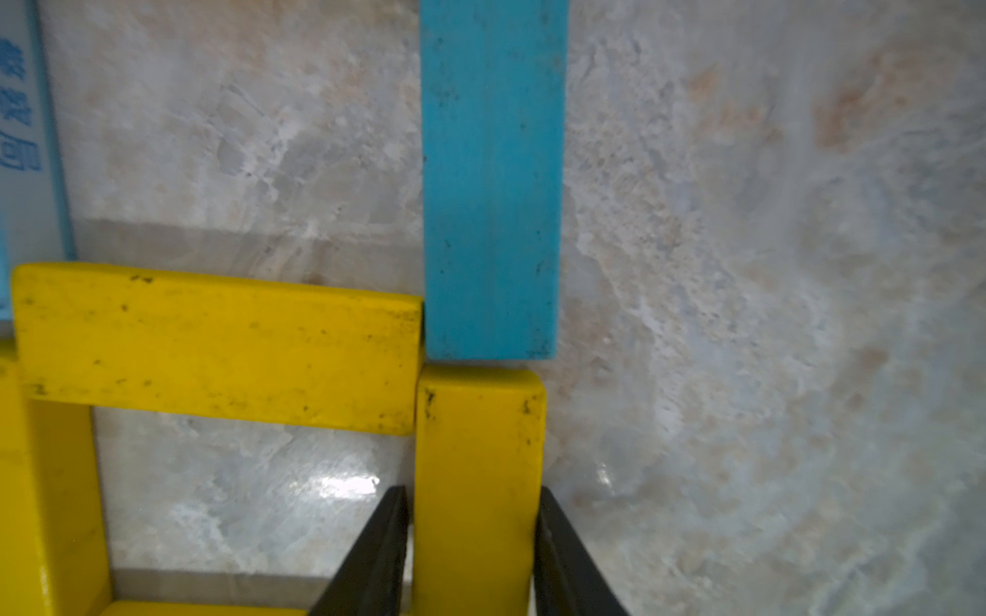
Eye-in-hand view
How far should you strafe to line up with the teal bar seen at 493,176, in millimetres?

The sideways correction needed to align the end effector with the teal bar seen at 493,176 is 4 millimeters to the right.

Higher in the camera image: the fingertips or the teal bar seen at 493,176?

In the camera image, the teal bar seen at 493,176 appears higher than the fingertips.

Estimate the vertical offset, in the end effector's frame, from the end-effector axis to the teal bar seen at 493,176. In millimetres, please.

From the hand camera's perspective, the teal bar seen at 493,176 is offset from the gripper centerline by 79 millimeters up.

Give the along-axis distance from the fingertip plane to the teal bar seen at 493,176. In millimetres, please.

Ignoring sideways offset, the teal bar seen at 493,176 is ahead of the fingertips along the tool axis by 13 millimeters.

